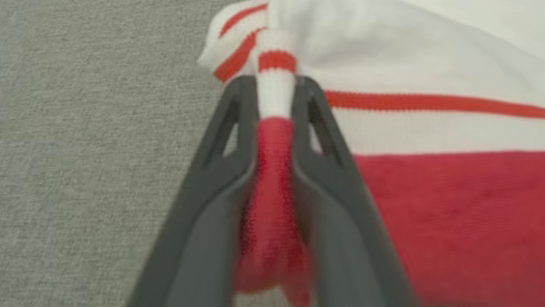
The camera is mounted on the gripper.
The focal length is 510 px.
The point at (x=28, y=212) and the point at (x=461, y=254): which of them is farther from the lens?
Farther: the point at (x=28, y=212)
Find the distance between the point at (x=142, y=92) and the camera.
I'd say 21.4 cm.
Along the viewing direction, how far away is the point at (x=535, y=12)?
Roughly 16.5 cm.
How far away from the viewer does the point at (x=5, y=4) sit?
It's roughly 28.5 cm from the lens.
What distance is the point at (x=334, y=155) from the camera at?
The camera is 8.8 cm from the point at (x=334, y=155).
In this picture, how far from the camera is the point at (x=314, y=165)?
8.4 cm or so.
What's the 3D distance the point at (x=334, y=155) to the point at (x=535, y=12)?
approx 11.9 cm
How long would a straight line from the point at (x=28, y=212) to the point at (x=314, y=165) be?
Just about 14.2 cm.
